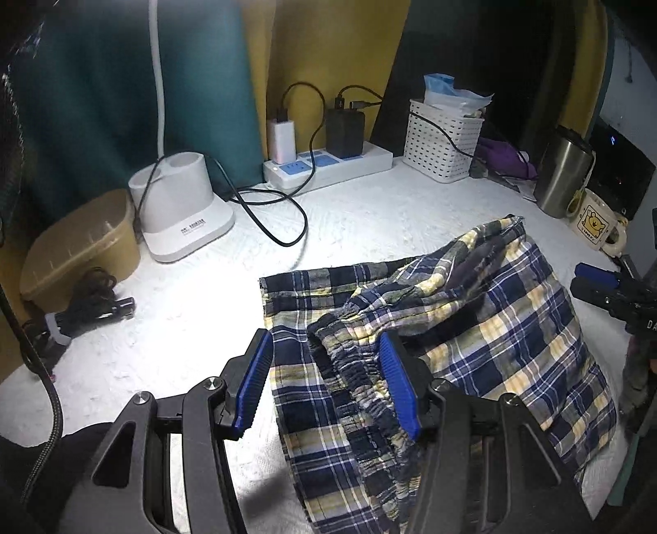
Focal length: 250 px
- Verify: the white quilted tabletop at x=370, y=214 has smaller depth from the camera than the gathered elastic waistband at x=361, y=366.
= nope
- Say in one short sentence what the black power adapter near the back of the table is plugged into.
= The black power adapter is plugged into the white power strip.
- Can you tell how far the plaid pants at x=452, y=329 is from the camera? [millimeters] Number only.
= 135
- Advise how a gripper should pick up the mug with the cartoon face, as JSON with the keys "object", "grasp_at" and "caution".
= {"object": "mug with cartoon face", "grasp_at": "the handle or the sides of the body", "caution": "keep it upright in case it holds liquid, and avoid knocking the metal tumbler beside it"}
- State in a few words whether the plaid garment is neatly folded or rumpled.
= Rumpled and loosely bunched
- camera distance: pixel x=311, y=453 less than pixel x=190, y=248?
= yep
